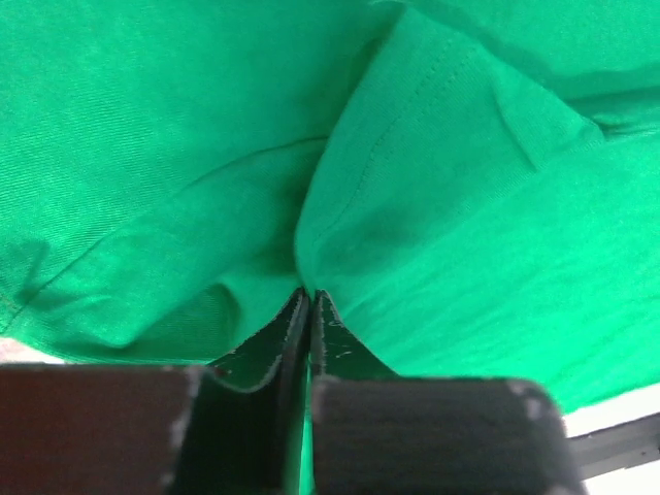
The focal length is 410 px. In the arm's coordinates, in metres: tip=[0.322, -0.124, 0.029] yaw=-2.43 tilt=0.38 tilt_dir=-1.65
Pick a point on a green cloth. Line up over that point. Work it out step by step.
Green cloth: at (440, 164)
Where the gripper would land: (305, 278)
Gap right in the picture ≈ 0.047 m
Gap up in the picture ≈ 0.045 m
Picture right, in the arm's axes = (cos(yaw), sin(yaw)) = (cos(-2.43), sin(-2.43)) = (-0.757, -0.653)
Picture up, in the arm's axes = (-sin(yaw), cos(yaw)) = (0.653, -0.757)
Move = gap right * picture right + gap up * picture up = 0.047 * (-0.757, -0.653) + 0.045 * (0.653, -0.757) = (-0.006, -0.065) m
Target = tip + move = (0.322, -0.124) + (-0.006, -0.065) = (0.316, -0.189) m
Distance to move = sqrt((-0.006)^2 + (-0.065)^2) = 0.065 m
Lined up already (within 0.02 m)? 0.065 >= 0.02, so no
